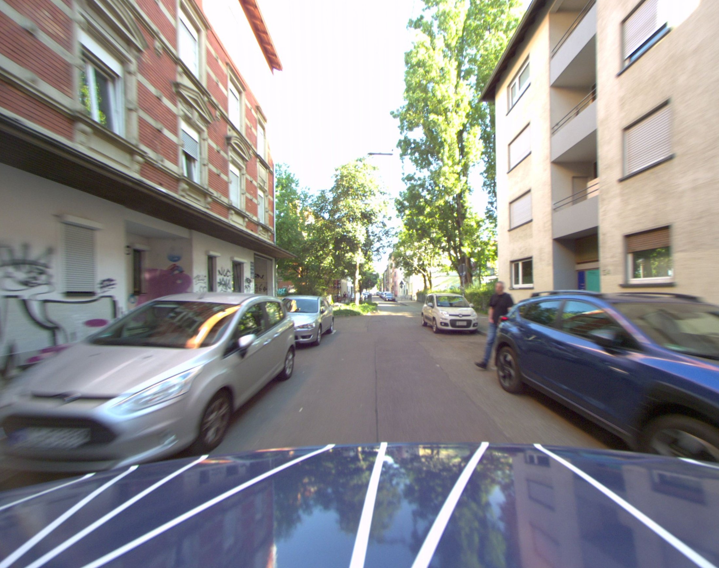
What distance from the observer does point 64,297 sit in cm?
579

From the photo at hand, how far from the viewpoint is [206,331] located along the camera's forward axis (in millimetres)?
4947

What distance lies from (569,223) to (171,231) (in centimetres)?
1219

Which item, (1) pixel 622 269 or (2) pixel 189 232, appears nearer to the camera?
(1) pixel 622 269

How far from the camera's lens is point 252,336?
4434 millimetres

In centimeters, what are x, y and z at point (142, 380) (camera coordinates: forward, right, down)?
(288, -195, 89)

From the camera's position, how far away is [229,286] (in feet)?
39.1

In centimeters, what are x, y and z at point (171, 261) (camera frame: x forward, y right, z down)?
(950, -554, -65)

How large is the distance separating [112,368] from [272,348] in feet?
6.43

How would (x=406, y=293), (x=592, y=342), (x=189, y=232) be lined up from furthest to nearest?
(x=406, y=293) → (x=189, y=232) → (x=592, y=342)

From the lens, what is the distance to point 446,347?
8446 mm

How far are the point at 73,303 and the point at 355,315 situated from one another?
15.2 meters

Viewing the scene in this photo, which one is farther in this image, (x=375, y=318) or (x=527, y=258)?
(x=375, y=318)

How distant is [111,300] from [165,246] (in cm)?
312

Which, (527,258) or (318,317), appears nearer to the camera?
(318,317)

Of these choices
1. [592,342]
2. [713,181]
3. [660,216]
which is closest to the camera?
[592,342]

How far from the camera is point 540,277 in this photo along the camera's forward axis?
11.0 m

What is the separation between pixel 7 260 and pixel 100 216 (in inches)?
74.7

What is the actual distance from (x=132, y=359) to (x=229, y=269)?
29.5 feet

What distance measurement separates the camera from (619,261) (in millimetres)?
7324

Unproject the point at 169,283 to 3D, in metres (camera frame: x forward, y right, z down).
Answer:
(9.48, -5.61, 0.01)

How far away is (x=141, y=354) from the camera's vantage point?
11.8 ft

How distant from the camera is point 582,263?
32.6 feet
